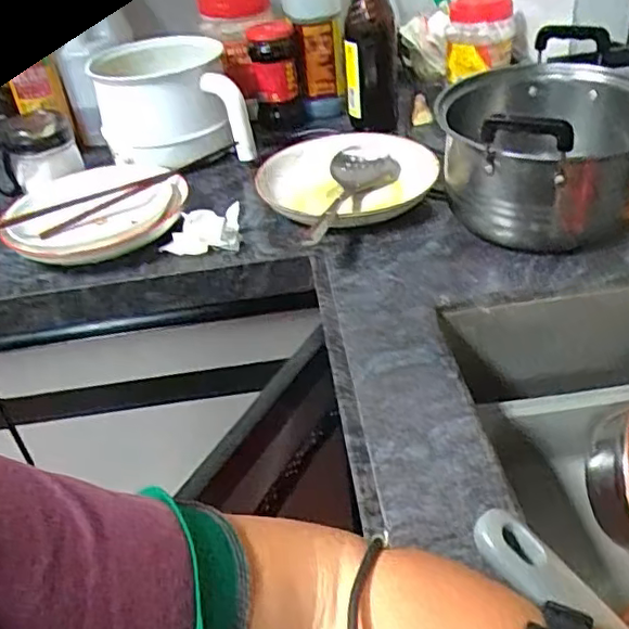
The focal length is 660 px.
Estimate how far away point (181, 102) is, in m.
0.799
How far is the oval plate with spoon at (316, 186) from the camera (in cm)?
77.0
